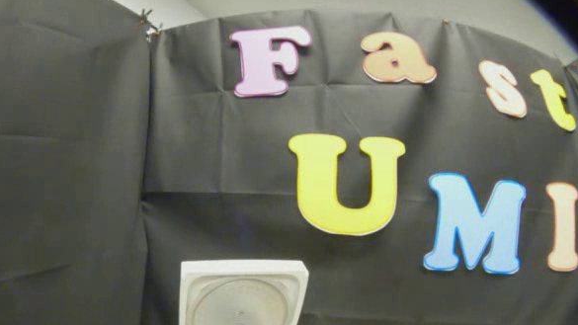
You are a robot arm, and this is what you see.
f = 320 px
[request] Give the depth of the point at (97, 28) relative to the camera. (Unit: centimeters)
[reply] About 102.5 centimeters
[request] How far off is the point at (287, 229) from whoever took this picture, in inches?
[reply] About 41.4 inches
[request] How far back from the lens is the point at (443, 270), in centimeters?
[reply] About 91.7 centimeters
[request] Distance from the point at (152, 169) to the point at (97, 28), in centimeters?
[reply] About 74.4 centimeters
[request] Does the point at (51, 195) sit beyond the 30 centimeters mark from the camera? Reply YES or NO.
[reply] YES
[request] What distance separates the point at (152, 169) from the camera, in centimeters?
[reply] About 121.5 centimeters
